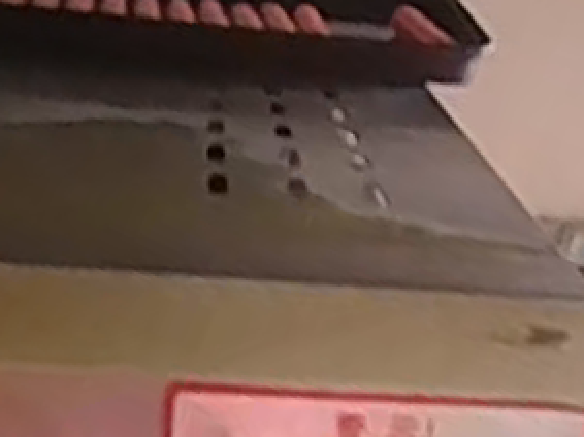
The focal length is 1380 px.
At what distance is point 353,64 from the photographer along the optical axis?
2.558 feet

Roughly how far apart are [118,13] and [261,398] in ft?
1.467

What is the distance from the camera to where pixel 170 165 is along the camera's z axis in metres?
0.556

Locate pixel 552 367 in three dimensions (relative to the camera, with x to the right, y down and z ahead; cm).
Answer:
(7.9, 4.6, 41.8)

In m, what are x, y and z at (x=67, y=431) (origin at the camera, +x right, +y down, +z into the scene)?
(-0.067, 0.064, 0.418)

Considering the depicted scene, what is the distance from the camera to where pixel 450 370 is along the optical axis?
421 millimetres

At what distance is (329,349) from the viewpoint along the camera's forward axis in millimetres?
423

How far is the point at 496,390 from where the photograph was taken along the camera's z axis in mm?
419

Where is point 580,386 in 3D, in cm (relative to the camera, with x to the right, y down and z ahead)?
(8.8, 5.1, 41.7)

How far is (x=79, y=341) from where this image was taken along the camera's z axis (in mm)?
415

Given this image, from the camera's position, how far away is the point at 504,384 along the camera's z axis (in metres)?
0.419

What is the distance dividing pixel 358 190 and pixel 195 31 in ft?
0.964

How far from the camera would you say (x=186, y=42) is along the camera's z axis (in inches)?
31.14

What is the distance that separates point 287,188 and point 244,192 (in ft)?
0.057

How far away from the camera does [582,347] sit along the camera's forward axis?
0.421 metres
